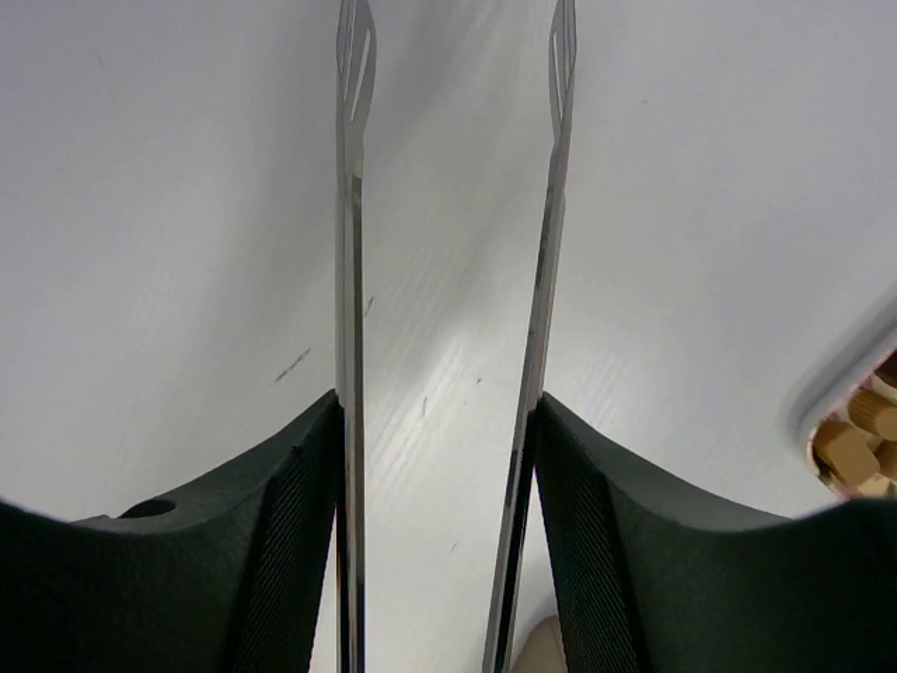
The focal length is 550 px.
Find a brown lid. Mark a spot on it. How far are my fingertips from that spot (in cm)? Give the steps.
Where the fingertips would meet: pixel (437, 407), depth ≈ 14.9 cm
Brown lid: pixel (838, 445), depth ≈ 26.1 cm
Forward = object depth - fingertip depth = 26.1 - 14.9 = 11.2 cm
Right of the fingertips ≈ 19.0 cm
Down from the fingertips ≈ 3.2 cm
Straight-line distance = √(forward² + right² + down²) = √(11.2² + 19.0² + 3.2²) = 22.3 cm
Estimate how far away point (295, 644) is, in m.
0.092
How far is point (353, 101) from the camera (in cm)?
22.7
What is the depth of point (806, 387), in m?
0.274
